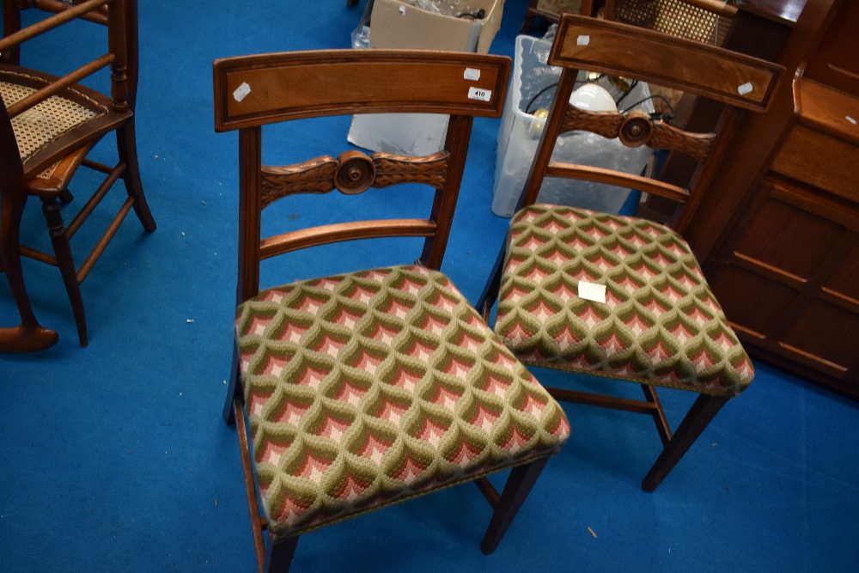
In reality, the plastic storage crate near <566, 145> is 0.4 metres wide.
The range from the camera to the plastic storage crate near <566, 145> is 1.8 metres.
